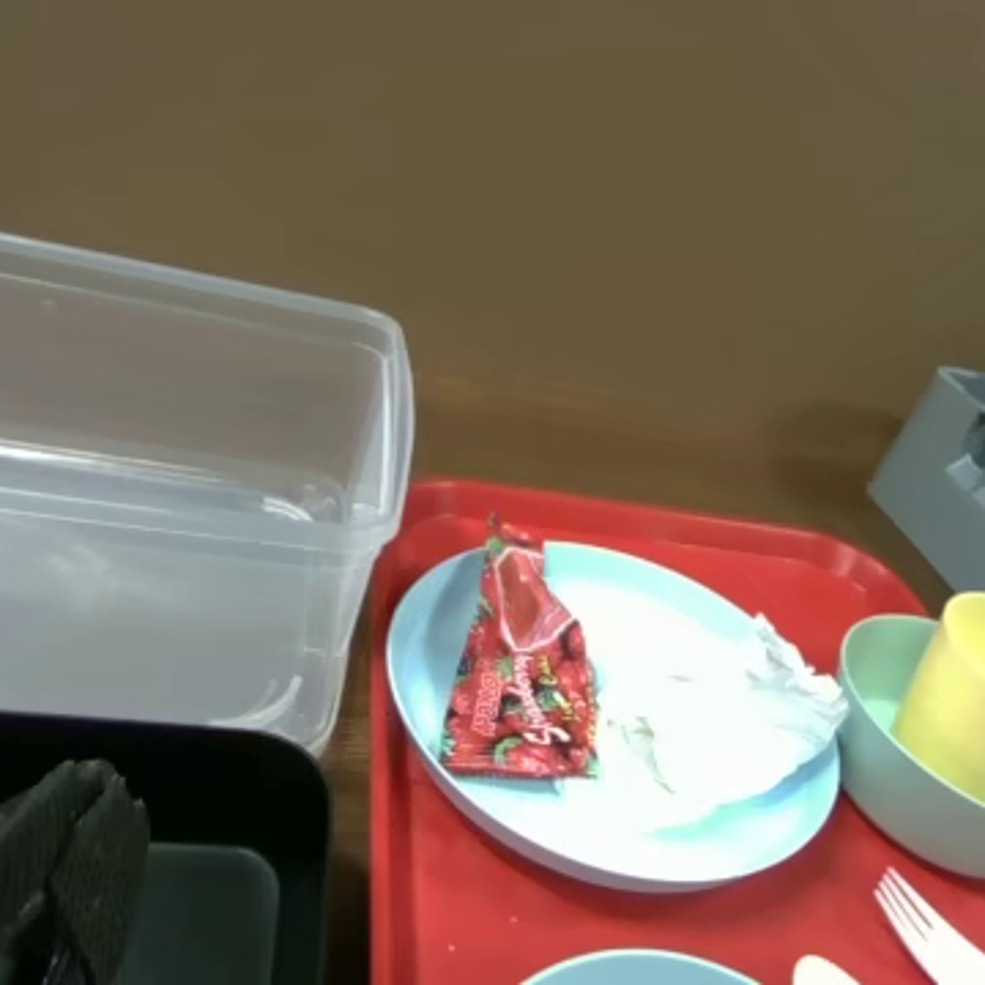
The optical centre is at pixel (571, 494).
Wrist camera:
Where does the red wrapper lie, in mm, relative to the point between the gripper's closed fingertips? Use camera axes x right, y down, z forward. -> [-17, 49, 241]
